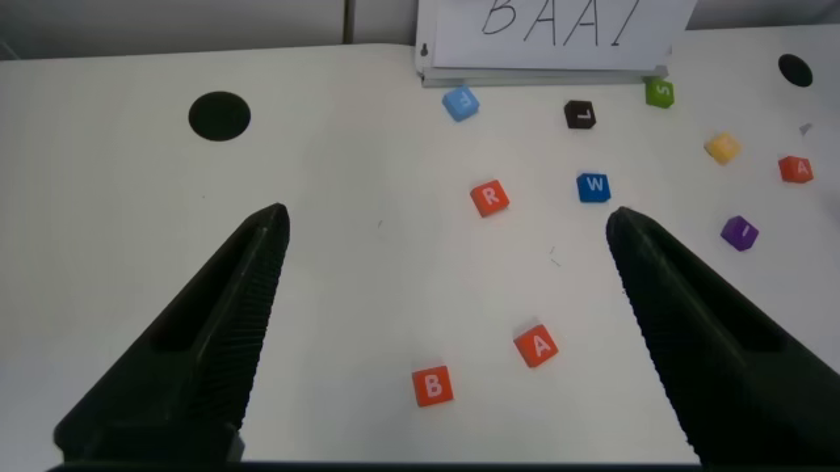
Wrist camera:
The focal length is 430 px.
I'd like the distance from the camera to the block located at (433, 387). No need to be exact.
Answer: 37 cm
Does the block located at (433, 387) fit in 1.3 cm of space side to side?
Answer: No
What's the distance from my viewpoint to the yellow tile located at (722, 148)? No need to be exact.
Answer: 52 cm
